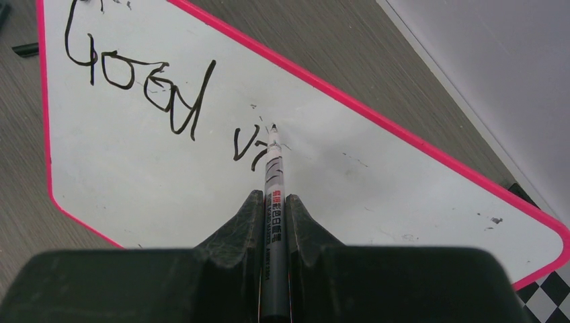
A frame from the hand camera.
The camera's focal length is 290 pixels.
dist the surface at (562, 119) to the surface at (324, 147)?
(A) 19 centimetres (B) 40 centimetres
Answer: (B) 40 centimetres
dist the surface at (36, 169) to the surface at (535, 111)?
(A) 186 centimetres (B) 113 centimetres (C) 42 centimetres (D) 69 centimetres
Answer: (D) 69 centimetres
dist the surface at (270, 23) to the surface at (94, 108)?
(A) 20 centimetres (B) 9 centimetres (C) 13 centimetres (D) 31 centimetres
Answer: (D) 31 centimetres
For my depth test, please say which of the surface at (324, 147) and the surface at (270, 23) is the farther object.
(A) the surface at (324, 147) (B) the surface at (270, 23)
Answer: (B) the surface at (270, 23)
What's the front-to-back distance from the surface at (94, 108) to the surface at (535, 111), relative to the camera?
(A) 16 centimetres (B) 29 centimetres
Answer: (A) 16 centimetres
